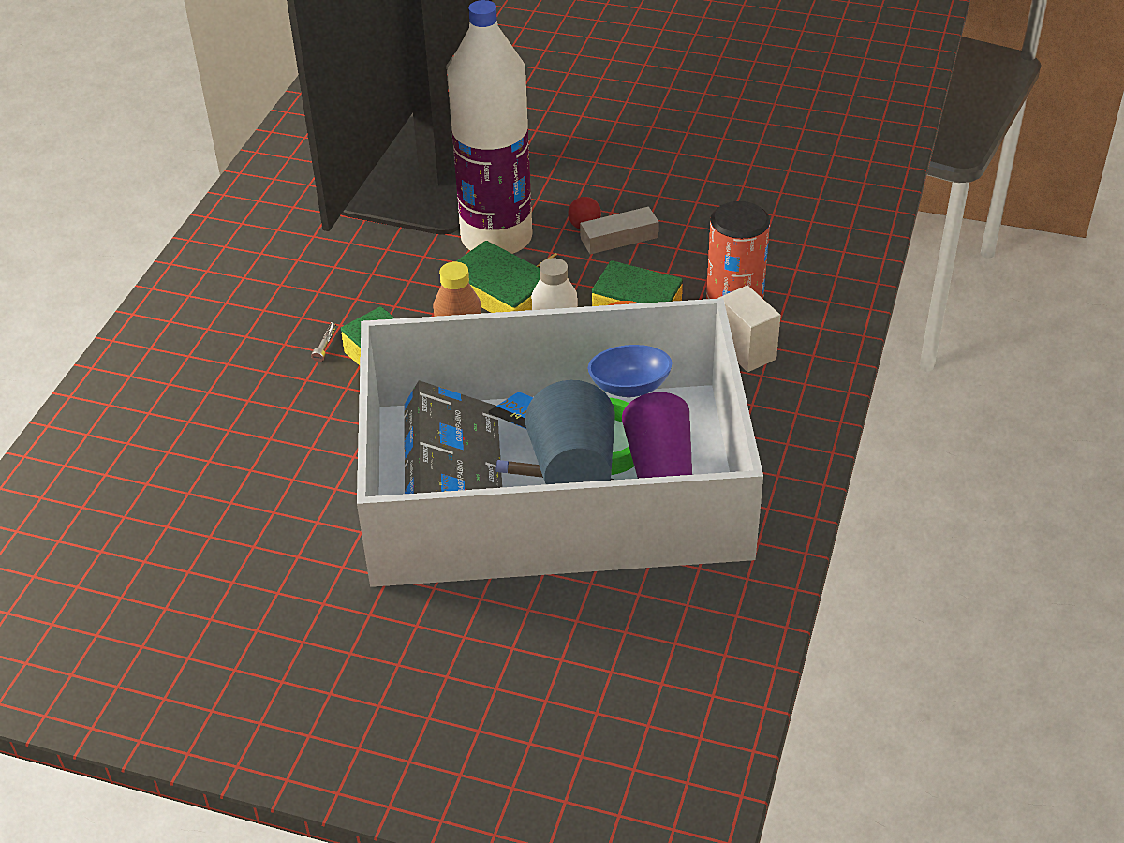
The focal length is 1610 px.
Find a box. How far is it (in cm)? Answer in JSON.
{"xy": [752, 328], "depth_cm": 174.5}
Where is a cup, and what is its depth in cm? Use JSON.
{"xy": [571, 432], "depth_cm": 155.6}
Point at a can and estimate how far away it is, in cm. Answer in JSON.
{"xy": [737, 248], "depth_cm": 178.3}
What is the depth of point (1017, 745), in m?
2.437
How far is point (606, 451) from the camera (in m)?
1.558
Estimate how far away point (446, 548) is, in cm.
154.9
